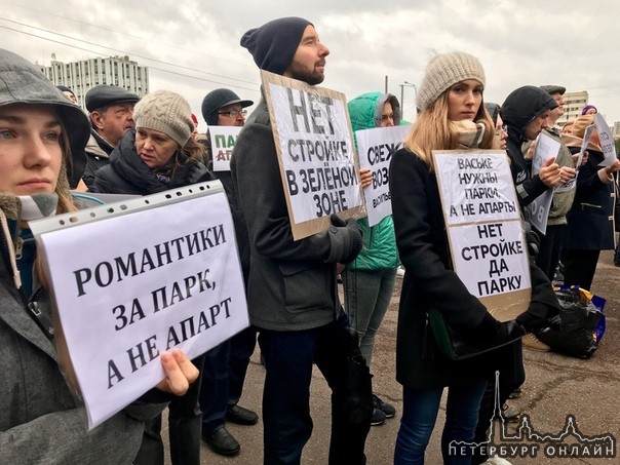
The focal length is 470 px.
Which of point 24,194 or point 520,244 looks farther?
point 520,244

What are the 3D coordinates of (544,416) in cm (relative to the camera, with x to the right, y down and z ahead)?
(154, 120, 305)

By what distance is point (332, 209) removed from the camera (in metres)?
2.02

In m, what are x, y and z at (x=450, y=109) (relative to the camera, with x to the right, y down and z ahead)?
(0.61, -0.54, 2.04)

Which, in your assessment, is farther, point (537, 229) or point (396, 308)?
point (396, 308)

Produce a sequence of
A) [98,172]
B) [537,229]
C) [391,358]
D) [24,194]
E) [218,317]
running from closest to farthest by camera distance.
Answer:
1. [24,194]
2. [218,317]
3. [98,172]
4. [537,229]
5. [391,358]

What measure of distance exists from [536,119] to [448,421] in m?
2.19

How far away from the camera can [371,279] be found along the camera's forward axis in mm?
2770

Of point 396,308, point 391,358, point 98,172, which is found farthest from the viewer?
point 396,308

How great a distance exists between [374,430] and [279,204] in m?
1.71

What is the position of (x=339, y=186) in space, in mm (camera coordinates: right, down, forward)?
(133, -209, 2111)

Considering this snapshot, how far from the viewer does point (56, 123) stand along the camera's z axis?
3.65 feet

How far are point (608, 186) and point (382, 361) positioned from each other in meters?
2.91

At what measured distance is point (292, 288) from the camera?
1897 mm

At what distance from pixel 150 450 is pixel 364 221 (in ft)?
5.63

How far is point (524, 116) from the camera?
3.19m

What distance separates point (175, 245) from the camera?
1.09m

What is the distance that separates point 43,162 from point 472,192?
151 centimetres

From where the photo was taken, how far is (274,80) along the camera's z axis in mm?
1779

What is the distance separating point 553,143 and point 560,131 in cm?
150

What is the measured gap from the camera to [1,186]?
967 mm

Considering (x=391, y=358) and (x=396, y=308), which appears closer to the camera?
(x=391, y=358)

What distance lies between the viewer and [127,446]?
1.03 metres
